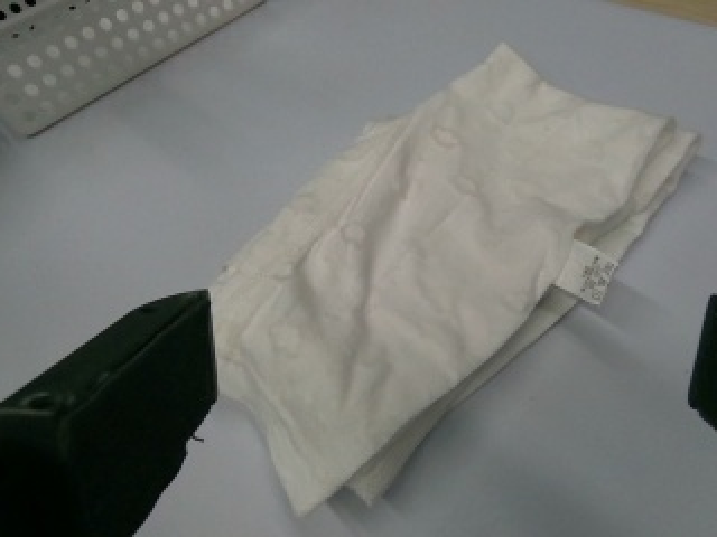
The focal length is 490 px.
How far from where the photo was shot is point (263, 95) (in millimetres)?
365

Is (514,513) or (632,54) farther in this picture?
(632,54)

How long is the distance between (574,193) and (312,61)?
0.239 meters

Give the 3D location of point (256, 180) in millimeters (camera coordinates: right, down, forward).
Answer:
(-63, -55, 310)

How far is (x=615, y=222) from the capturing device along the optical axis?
22.0cm

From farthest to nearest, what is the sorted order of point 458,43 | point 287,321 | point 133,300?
point 458,43
point 133,300
point 287,321

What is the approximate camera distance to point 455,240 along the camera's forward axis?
0.227 metres

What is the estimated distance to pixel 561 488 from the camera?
172 millimetres

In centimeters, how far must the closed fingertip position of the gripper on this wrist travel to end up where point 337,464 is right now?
8.9

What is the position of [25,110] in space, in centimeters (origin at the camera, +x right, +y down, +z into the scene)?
(-24.3, -11.6, 37.9)

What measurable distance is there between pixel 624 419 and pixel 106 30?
1.402 ft

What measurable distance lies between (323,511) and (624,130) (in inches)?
8.79

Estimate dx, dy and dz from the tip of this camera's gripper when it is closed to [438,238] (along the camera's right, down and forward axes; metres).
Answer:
(0.019, -0.021, 0.120)

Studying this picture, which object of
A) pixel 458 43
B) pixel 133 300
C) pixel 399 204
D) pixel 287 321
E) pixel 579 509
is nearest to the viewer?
pixel 579 509

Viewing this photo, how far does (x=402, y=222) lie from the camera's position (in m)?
0.239

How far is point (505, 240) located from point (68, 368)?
0.184 metres

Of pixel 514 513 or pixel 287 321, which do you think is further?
pixel 287 321

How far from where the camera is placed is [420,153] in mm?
261

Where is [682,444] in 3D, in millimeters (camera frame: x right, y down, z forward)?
(120, 65, 169)

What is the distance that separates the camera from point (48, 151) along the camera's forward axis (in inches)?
15.05

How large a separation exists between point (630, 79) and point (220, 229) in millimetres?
266

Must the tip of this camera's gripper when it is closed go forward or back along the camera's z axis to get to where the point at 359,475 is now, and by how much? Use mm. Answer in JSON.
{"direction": "forward", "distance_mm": 60}

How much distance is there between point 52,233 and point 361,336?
0.236 metres

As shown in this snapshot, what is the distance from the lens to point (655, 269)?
21.1cm

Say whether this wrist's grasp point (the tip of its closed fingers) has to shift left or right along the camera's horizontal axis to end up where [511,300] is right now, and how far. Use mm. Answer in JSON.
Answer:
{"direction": "right", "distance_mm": 46}

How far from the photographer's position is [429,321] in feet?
0.668
